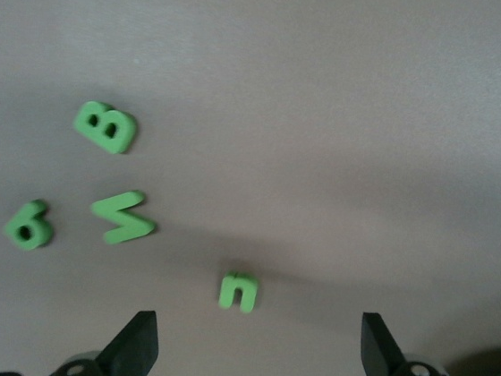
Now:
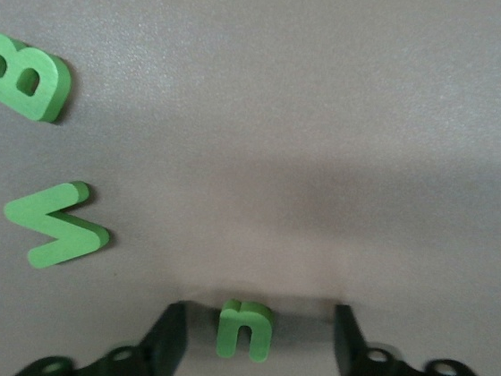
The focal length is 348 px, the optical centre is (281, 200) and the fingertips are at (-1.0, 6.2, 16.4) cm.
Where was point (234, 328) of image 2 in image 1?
[231, 289]
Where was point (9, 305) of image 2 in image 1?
[90, 267]
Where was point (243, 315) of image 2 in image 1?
[238, 281]
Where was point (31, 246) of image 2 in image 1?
[106, 230]
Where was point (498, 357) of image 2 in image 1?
[411, 322]
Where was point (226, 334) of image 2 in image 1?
[226, 292]
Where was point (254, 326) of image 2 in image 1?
[244, 288]
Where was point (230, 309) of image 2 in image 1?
[229, 276]
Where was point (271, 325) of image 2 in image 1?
[256, 288]
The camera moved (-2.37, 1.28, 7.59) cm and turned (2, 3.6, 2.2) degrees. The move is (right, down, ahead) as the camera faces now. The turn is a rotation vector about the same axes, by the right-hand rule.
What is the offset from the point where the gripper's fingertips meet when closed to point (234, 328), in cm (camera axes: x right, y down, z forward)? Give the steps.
Match in image 1: (231, 289)
Lens distortion: small
Without the rotation = (231, 289) rotated by (-2, -3.6, -2.2) degrees = (212, 305)
Disparity in y = 305 - 328 = -23 px
Pixels from centre = 305 - 200 = 105 px
Depth = (focal length · move down - pixels from centre · move ahead) / disparity = (348 · 1.28 - 105 · 7.59) / (-23) = (445.44 - 796.95) / (-23) = -351.51 / (-23) = 15.3 cm
Right of the camera = (x - centre x) · depth / focal length = (234 - 281) · 15.3 / 348 = -2.1 cm
Down from the camera = (y - centre y) · depth / focal length = (328 - 200) · 15.3 / 348 = 5.6 cm
Offset = (right, down, depth) - fingertips = (-2.1, 5.6, 15.3) - (-1.0, 6.2, 16.4) = (-1.1, -0.6, -1.1) cm
Would closing now pinch that exact spot? yes
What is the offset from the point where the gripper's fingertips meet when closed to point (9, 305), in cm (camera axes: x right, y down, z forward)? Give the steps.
Match in image 1: (90, 267)
Lens distortion: small
Without the rotation = (90, 267) rotated by (-2, -3.6, -2.2) degrees = (62, 291)
Disparity in x = 62 - 9 = 53 px
Pixels from centre = 62 - 281 = -219 px
Depth = (focal length · move right - pixels from centre · move ahead) / disparity = (348 · (-2.37) - (-219) · 7.59) / 53 = (-824.76 - (-1662.21)) / 53 = 837.45 / 53 = 15.8 cm
Right of the camera ≈ -12.5 cm
Down from the camera ≈ 4.8 cm
Offset = (right, down, depth) - fingertips = (-12.5, 4.8, 15.8) - (-1.0, 6.2, 16.4) = (-11.5, -1.4, -0.6) cm
Would closing now pinch that exact spot? no
